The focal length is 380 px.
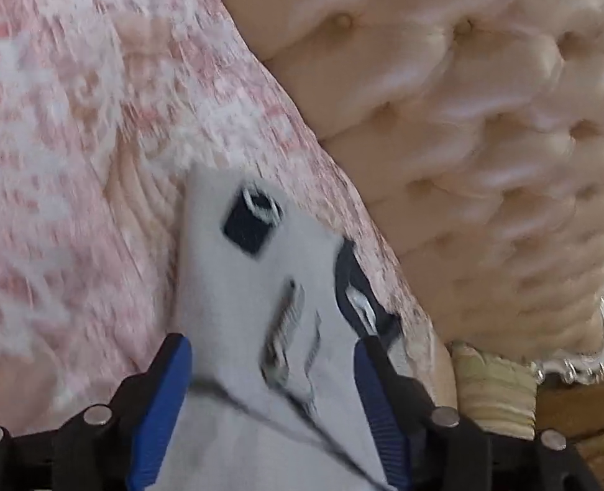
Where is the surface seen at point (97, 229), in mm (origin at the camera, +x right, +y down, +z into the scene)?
(-87, -7, 147)

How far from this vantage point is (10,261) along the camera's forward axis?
0.339ft

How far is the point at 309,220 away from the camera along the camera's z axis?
10.49 inches

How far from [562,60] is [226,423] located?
0.493 meters

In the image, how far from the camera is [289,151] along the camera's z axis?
316 millimetres

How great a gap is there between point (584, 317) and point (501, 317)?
334 millimetres

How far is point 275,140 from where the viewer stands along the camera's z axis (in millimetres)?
305

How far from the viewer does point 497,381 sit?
32.02 inches

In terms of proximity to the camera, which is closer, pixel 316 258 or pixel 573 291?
pixel 316 258

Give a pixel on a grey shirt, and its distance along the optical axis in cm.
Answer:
(243, 481), 15.9 cm

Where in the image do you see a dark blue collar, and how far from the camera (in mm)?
(358, 294), 310 mm

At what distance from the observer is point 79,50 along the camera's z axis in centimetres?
13.8

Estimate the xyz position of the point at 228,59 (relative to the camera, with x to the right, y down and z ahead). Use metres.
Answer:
(-0.063, -0.165, 0.306)

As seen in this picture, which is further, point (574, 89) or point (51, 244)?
point (574, 89)

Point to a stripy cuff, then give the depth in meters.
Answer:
[290, 326], 0.200 meters

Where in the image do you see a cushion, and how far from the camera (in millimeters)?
(495,388), 796 millimeters

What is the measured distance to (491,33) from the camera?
326 mm

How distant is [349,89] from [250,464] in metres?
0.372

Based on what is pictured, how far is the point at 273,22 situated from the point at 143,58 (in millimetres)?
205

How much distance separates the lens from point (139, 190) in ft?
0.590

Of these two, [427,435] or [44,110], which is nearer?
[427,435]
